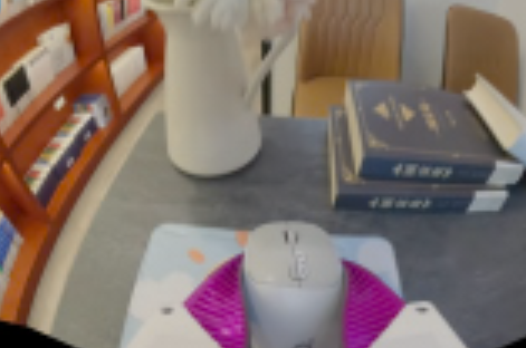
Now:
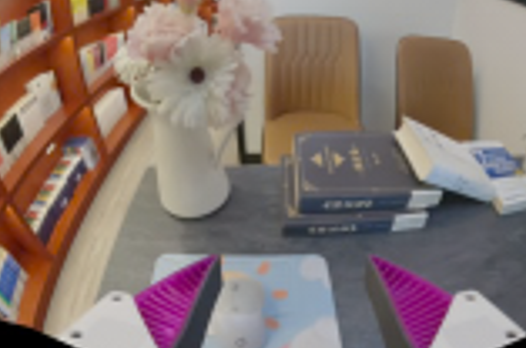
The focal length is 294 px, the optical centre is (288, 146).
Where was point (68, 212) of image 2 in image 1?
[73, 172]
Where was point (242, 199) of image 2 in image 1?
[277, 156]
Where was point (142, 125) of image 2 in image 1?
[160, 84]
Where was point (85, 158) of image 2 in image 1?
[96, 116]
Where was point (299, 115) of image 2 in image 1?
[334, 79]
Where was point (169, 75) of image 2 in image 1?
out of view
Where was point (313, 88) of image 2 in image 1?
[351, 52]
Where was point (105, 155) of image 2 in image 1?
[118, 114]
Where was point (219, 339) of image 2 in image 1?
out of view
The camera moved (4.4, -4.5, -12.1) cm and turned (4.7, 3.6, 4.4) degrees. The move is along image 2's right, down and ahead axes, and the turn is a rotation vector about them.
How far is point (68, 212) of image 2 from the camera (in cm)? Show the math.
In image 1: (73, 172)
Lens distortion: too large to triangulate
Depth by eye ≈ 122.8 cm
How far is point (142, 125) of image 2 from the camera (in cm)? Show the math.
In image 1: (160, 84)
Lens distortion: too large to triangulate
Depth by eye ≈ 214.5 cm
